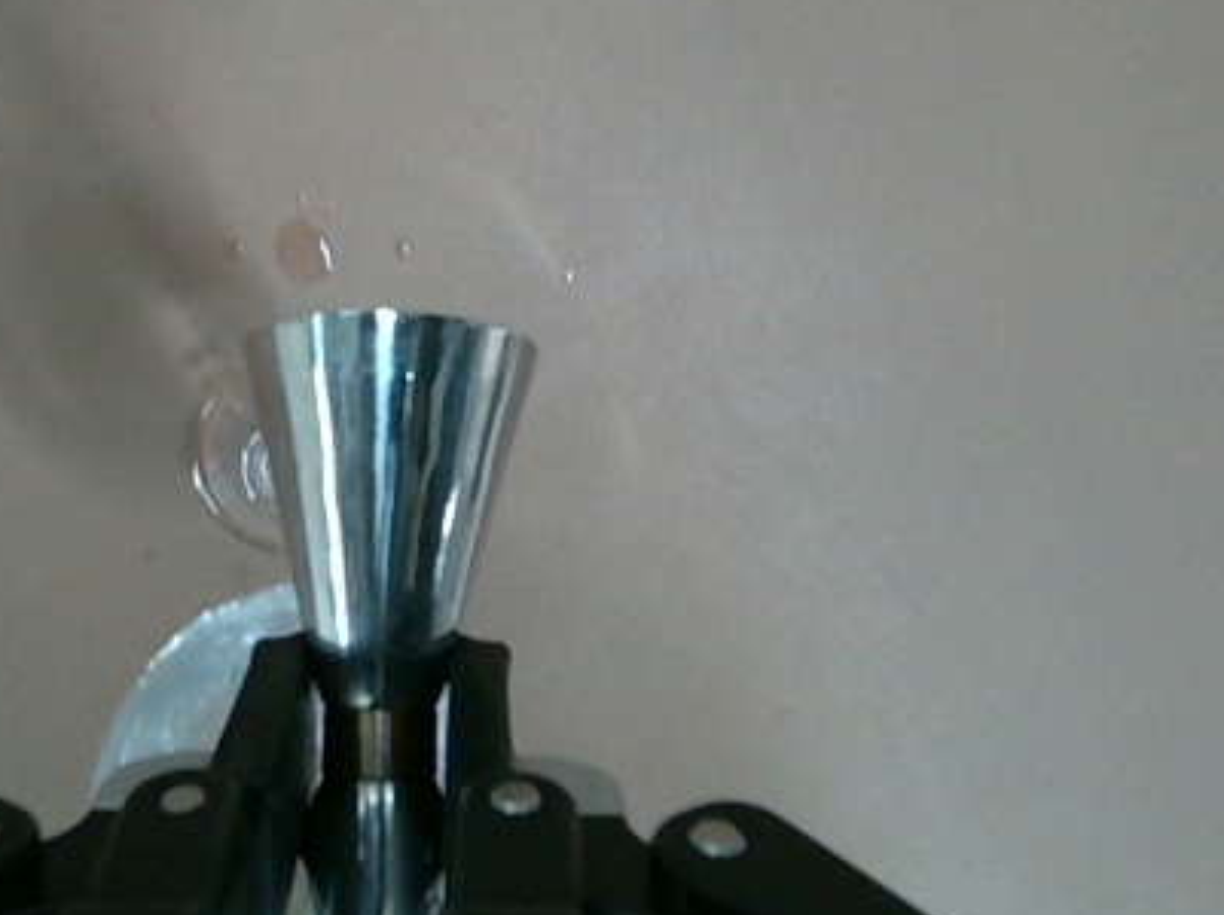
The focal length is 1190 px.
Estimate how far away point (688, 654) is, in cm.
39.3
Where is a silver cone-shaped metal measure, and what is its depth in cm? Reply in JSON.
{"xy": [386, 404], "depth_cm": 14.4}
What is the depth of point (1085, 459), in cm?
38.1
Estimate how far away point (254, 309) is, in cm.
33.3
